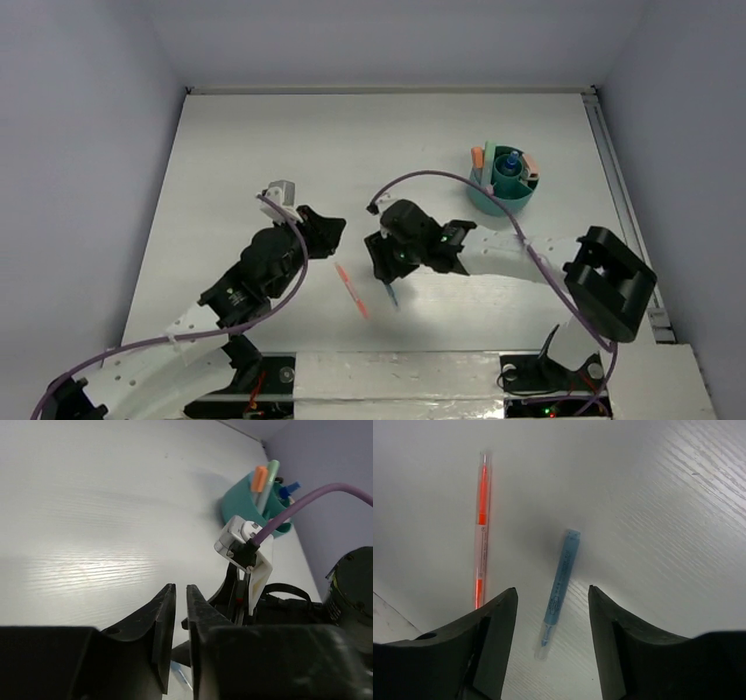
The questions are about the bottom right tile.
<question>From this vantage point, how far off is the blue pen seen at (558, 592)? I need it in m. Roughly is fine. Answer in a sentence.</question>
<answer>Relative to the camera, the blue pen seen at (558, 592) sits at a depth of 0.19 m.</answer>
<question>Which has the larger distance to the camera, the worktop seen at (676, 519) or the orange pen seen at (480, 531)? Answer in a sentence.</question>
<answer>Looking at the worktop seen at (676, 519) and the orange pen seen at (480, 531), the one further back is the orange pen.</answer>
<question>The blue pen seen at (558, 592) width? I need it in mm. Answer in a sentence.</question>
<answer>Measured across, the blue pen seen at (558, 592) comes to 12 mm.</answer>
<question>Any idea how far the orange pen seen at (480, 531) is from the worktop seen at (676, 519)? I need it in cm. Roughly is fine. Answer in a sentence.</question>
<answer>The worktop seen at (676, 519) lies at a distance from the orange pen seen at (480, 531) of about 15 cm.</answer>
